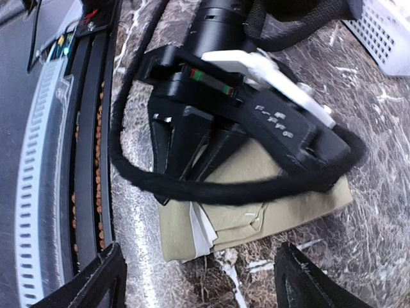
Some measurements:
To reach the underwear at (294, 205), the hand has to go right.
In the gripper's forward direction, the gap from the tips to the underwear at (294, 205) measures 6.7 cm.
